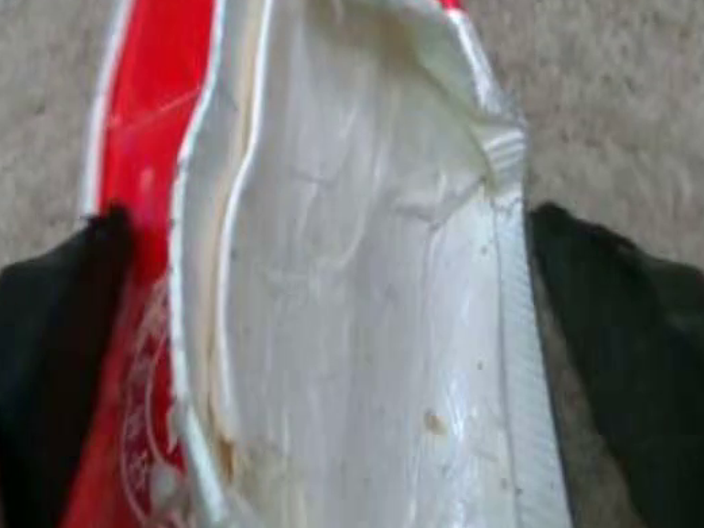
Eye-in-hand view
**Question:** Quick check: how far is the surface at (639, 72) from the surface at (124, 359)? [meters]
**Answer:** 0.108 m

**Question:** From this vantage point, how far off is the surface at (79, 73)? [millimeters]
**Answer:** 171 mm

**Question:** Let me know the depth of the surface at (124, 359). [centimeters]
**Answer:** 11.2 cm

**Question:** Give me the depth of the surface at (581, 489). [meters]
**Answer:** 0.120 m

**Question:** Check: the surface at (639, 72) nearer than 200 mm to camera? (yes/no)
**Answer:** yes

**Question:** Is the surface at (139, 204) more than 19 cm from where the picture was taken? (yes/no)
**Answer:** no

